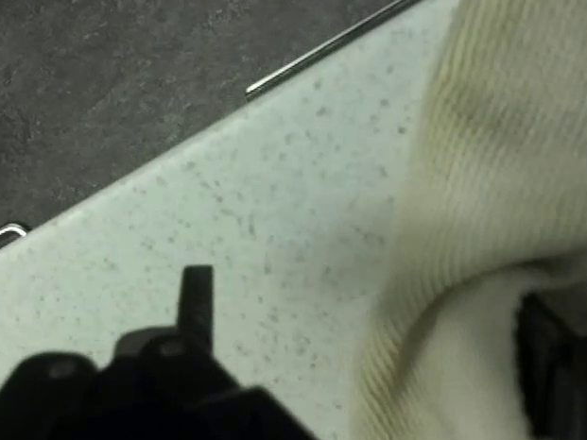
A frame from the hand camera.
[request] which one is more distant the surface at (x=492, y=15) or the surface at (x=10, y=268)
A) the surface at (x=10, y=268)
B) the surface at (x=492, y=15)
[reply] A) the surface at (x=10, y=268)
[request] Depth to the surface at (x=101, y=108), please.
A) 217.8 cm
B) 128.9 cm
[reply] B) 128.9 cm
[request] Is the surface at (x=509, y=330) more remote from the camera than the surface at (x=23, y=1)?
A) Yes
B) No
[reply] B) No
[request] Find the depth of the surface at (x=22, y=336).
A) 54.6 cm
B) 5.2 cm
C) 11.4 cm
D) 25.0 cm
[reply] D) 25.0 cm
[request] How far away from the viewer does the surface at (x=123, y=70) sit?
A) 243.5 cm
B) 475.5 cm
C) 63.9 cm
D) 124.7 cm
[reply] D) 124.7 cm
[request] If I drew a straight line from the surface at (x=101, y=108) to the surface at (x=23, y=1), how long would it be?
A) 15.8 cm
B) 26.7 cm
[reply] B) 26.7 cm
